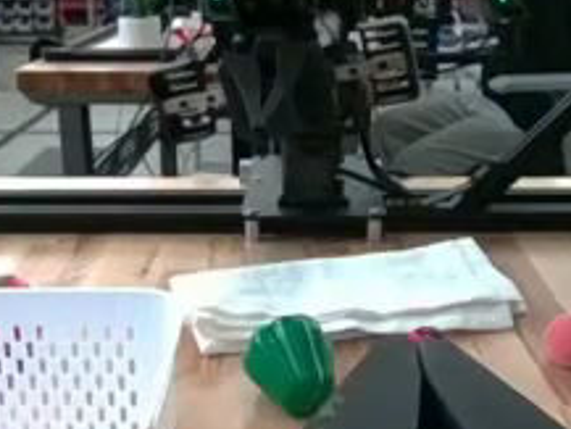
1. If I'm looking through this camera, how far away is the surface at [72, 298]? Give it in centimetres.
41.5
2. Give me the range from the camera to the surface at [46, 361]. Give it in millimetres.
422
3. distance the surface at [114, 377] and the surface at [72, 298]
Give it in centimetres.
4.4
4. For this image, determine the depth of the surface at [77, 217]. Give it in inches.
30.4
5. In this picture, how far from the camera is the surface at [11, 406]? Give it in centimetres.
42.7
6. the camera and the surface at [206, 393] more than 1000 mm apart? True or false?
False.
